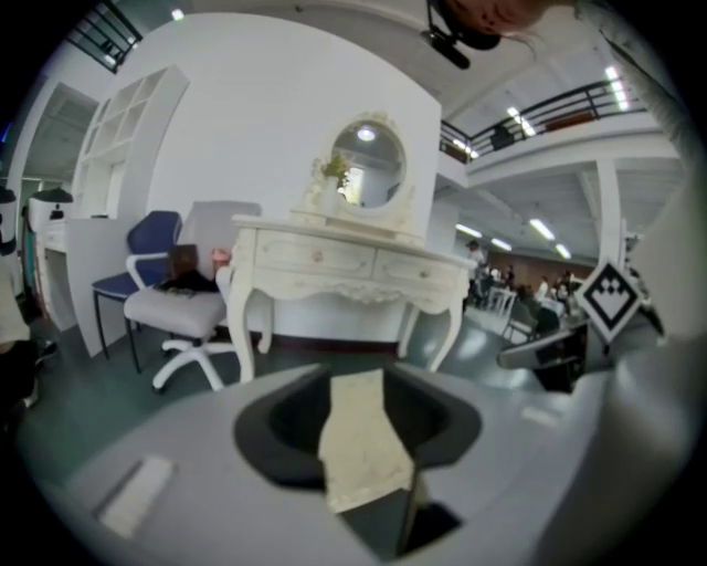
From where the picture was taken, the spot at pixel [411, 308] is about 3.5ft away.
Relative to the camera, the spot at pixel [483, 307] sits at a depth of 15.1ft.
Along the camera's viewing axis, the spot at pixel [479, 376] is 3.5ft out.
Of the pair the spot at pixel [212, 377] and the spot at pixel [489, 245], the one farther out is the spot at pixel [489, 245].
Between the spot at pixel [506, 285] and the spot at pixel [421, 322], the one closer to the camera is the spot at pixel [421, 322].
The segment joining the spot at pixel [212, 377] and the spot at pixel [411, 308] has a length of 3.8ft.
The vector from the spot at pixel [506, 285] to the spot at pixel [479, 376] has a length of 18.1ft.
